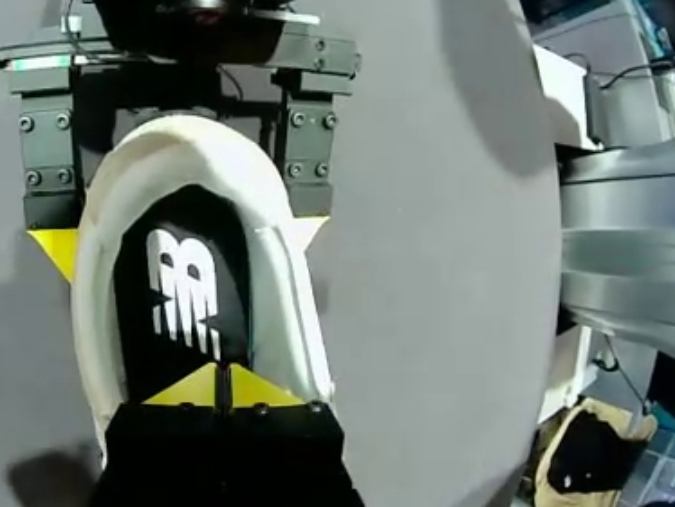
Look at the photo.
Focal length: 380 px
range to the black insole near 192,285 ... 152 millimetres
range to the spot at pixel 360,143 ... 226 millimetres
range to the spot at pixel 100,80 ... 157 millimetres
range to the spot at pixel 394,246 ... 242 millimetres
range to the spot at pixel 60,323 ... 158 millimetres
